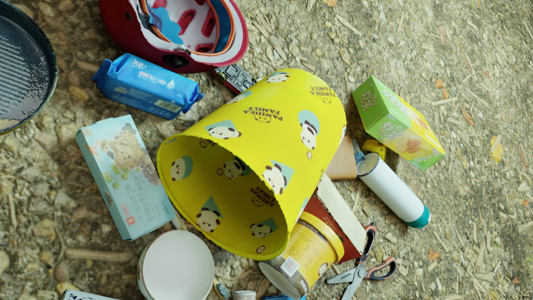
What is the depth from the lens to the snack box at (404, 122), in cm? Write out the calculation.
Opposite edges: (354, 90), (439, 159)
Physical size parallel to the image plane ≈ 26.0 cm
Size in the image = √((439 − 354)² + (159 − 90)²) = 109 px
Focal length ≈ 380 px
Distance from the camera = focal length × physical size ÷ size in the image = 380 × 26.0 ÷ 109 = 90.6 cm
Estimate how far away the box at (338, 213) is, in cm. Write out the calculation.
Opposite edges: (314, 190), (359, 257)
Physical size parallel to the image plane ≈ 15.8 cm
Size in the image = √((359 − 314)² + (257 − 190)²) = 81 px
Distance from the camera = focal length × physical size ÷ size in the image = 380 × 15.8 ÷ 81 = 74.1 cm
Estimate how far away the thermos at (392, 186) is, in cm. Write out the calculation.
Opposite edges: (356, 154), (424, 226)
Physical size parallel to the image plane ≈ 23.2 cm
Size in the image = √((424 − 356)² + (226 − 154)²) = 99 px
Distance from the camera = focal length × physical size ÷ size in the image = 380 × 23.2 ÷ 99 = 89.1 cm
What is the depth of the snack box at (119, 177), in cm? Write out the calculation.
Opposite edges: (99, 121), (151, 231)
Physical size parallel to the image plane ≈ 18.2 cm
Size in the image = √((151 − 99)² + (231 − 121)²) = 122 px
Distance from the camera = focal length × physical size ÷ size in the image = 380 × 18.2 ÷ 122 = 56.7 cm
